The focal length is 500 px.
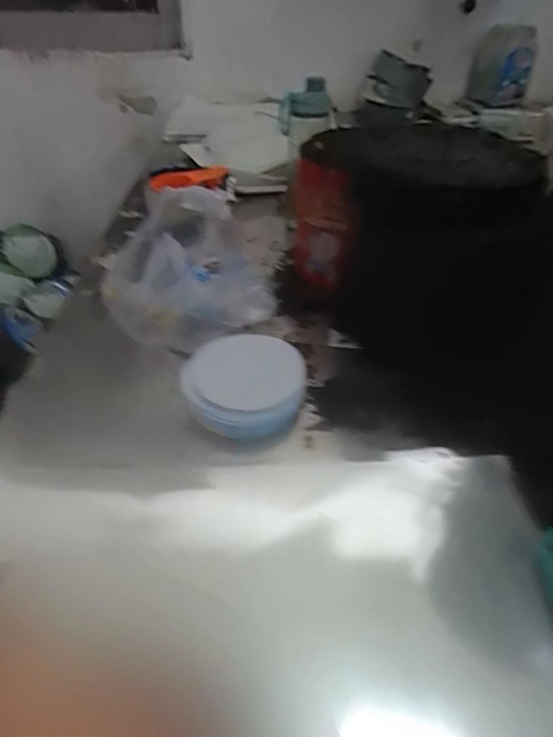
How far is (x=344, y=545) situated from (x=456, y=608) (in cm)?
11.1

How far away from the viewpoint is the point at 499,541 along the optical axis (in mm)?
424

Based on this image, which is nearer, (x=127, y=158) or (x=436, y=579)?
(x=436, y=579)

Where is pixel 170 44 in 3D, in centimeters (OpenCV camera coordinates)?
(-29.5, -89.9, 139.3)

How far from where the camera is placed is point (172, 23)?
1.36 metres

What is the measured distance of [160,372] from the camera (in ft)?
1.99

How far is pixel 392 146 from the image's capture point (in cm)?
56.0

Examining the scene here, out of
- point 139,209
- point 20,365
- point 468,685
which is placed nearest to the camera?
point 468,685

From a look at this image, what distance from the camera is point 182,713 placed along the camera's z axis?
416mm

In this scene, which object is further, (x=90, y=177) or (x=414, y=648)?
(x=90, y=177)

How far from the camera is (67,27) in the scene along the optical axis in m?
1.40

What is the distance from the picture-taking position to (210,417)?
532 millimetres

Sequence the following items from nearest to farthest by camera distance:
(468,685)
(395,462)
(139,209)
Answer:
(468,685)
(395,462)
(139,209)

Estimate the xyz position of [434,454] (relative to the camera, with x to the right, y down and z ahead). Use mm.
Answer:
(157, 86, 500)

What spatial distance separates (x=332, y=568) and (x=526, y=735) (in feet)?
0.62

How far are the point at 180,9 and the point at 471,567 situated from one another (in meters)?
1.52

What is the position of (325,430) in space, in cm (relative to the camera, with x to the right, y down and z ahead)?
(5.2, 6.7, 53.5)

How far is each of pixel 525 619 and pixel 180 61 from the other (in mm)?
1553

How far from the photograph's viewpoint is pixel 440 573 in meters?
0.42

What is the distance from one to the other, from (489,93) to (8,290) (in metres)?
1.30

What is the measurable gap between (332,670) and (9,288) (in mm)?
1190

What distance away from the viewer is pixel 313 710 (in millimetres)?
405

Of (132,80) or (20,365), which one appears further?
(132,80)
